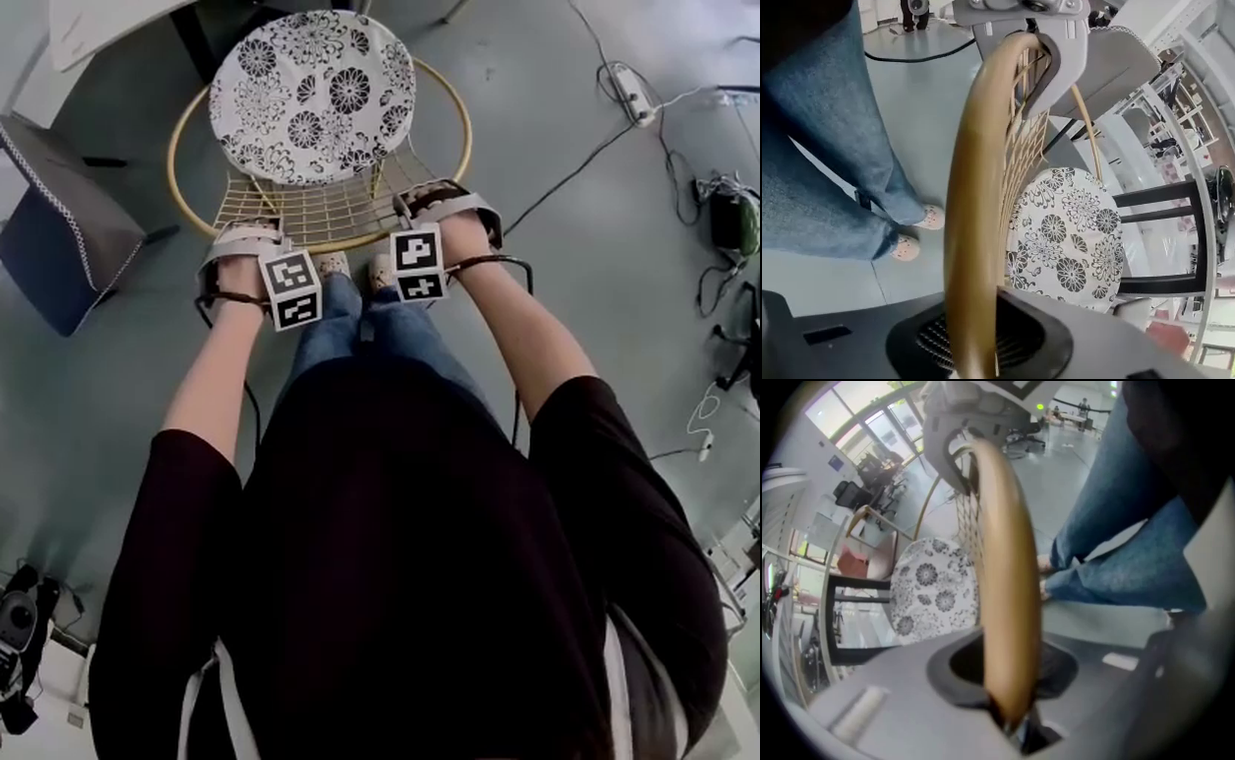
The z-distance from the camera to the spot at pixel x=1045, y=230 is 33.2 centimeters.
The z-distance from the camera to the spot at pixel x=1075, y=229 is 36.3 centimeters.
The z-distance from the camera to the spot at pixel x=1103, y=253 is 37.2 centimeters.
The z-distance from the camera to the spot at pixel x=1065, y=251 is 32.9 centimeters.
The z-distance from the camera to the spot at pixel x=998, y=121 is 8.0 centimeters.
